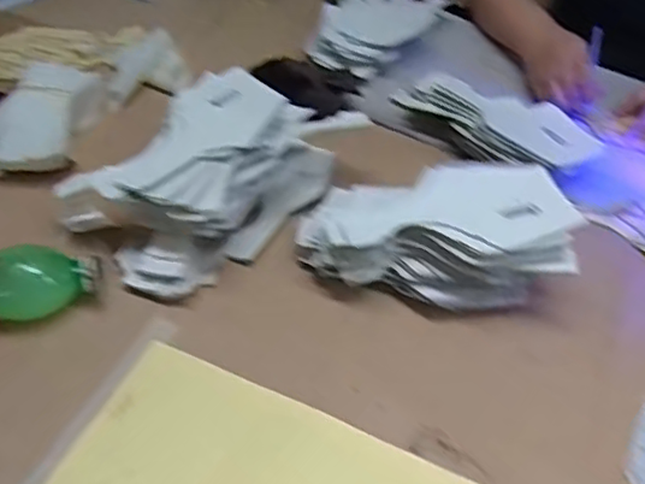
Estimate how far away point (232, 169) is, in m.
0.61
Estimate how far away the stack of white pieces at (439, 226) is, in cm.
61.5
